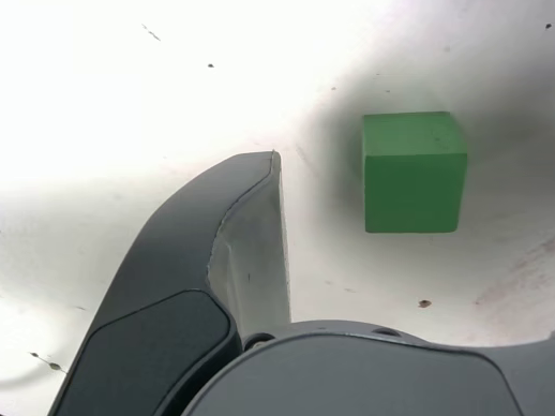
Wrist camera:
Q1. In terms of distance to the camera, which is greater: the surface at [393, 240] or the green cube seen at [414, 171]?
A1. It would be the surface at [393, 240].

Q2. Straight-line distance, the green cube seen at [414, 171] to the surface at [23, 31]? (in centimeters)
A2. It comes to 19.3 centimeters.

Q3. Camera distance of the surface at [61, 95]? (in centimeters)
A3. Roughly 21.4 centimeters from the viewpoint.

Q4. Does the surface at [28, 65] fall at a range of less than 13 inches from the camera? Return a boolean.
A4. true

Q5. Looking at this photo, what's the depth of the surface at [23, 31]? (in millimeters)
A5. Depth: 196 millimeters.

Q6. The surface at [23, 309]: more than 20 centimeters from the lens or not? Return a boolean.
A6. true

